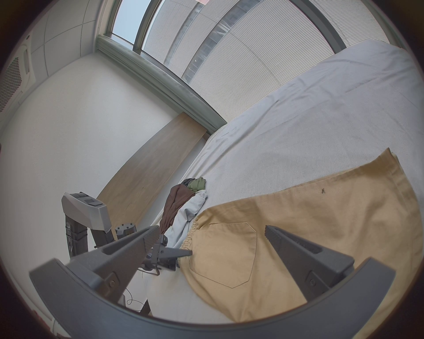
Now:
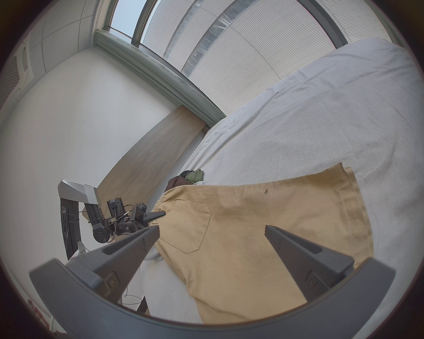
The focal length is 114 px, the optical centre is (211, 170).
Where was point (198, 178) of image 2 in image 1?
[200, 187]
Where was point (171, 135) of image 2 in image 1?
[172, 142]
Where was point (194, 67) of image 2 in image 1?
[194, 73]
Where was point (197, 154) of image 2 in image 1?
[199, 161]
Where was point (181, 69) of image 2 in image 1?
[181, 75]
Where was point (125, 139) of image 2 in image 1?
[128, 146]
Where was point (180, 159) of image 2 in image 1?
[182, 166]
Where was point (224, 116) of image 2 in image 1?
[225, 122]
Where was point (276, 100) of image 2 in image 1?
[276, 108]
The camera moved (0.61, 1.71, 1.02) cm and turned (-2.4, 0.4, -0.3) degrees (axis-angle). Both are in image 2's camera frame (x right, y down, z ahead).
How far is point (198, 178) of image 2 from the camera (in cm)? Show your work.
Same point in image 1: (200, 187)
Lens distortion: small
Without the rotation = (200, 187) rotated by (2.4, -0.4, 0.3) degrees = (199, 182)
Parallax in y = 182 − 178 = 4 px, too small to triangulate
Depth ≈ 51.8 cm
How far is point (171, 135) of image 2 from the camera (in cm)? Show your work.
Same point in image 1: (172, 142)
Lens distortion: small
Without the rotation = (172, 142) rotated by (2.4, -0.4, 0.3) degrees = (171, 137)
Parallax in y = 137 − 135 = 2 px, too small to triangulate
Depth ≈ 110.2 cm
